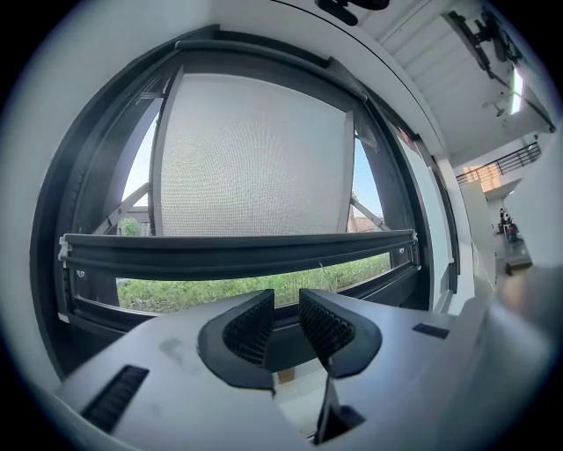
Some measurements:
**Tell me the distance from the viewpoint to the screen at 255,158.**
around 43.4 centimetres

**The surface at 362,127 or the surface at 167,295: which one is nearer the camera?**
the surface at 362,127

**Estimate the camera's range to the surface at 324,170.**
around 54.5 centimetres

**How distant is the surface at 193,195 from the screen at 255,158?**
around 24.4 centimetres

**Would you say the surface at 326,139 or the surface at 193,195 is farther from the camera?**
the surface at 326,139

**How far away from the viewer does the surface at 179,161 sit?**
around 34.0 centimetres

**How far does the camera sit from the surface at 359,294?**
around 19.8 centimetres

